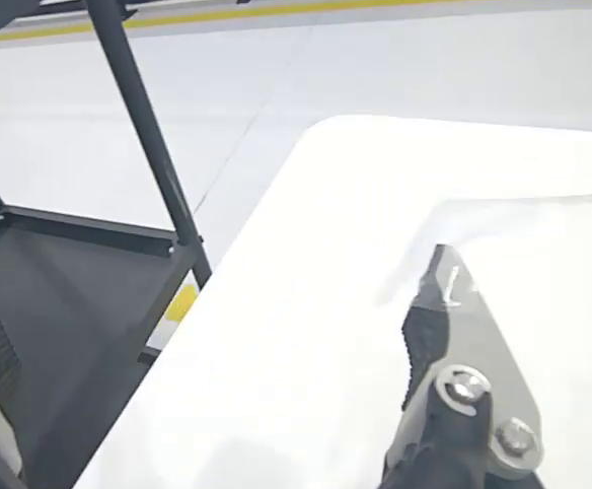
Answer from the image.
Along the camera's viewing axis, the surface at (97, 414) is 449 mm out.
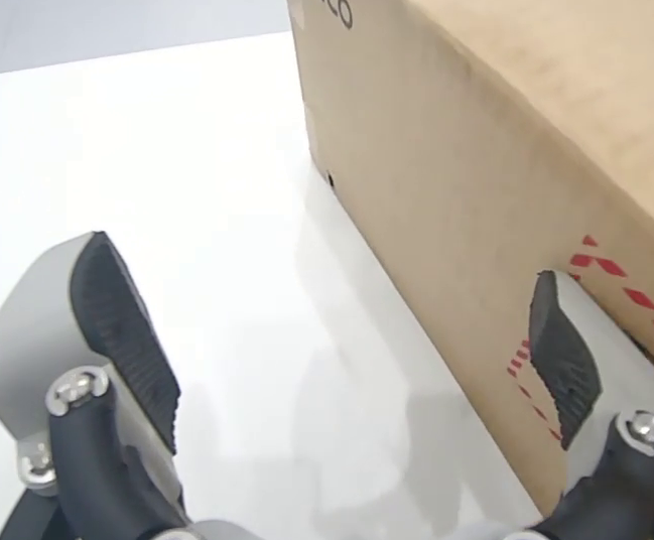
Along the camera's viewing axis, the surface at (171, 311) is 267 mm out.
